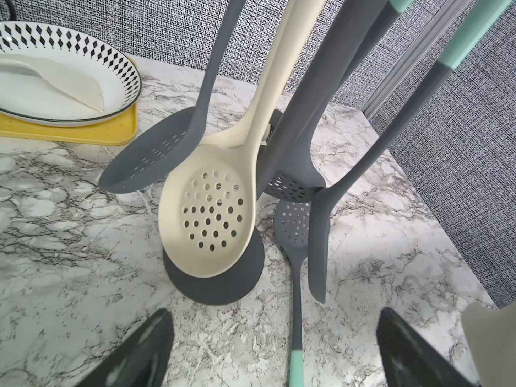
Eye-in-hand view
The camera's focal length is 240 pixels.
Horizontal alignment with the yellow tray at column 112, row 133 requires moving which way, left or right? Going by the photo, left.
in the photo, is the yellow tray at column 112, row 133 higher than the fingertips Yes.
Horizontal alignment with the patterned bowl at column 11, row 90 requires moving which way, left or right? Going by the photo, left.
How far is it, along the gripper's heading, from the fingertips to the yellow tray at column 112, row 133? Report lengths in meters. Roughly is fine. Something like 0.28 m.
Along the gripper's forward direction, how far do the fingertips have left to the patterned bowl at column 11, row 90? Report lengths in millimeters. Looks like 259 mm.
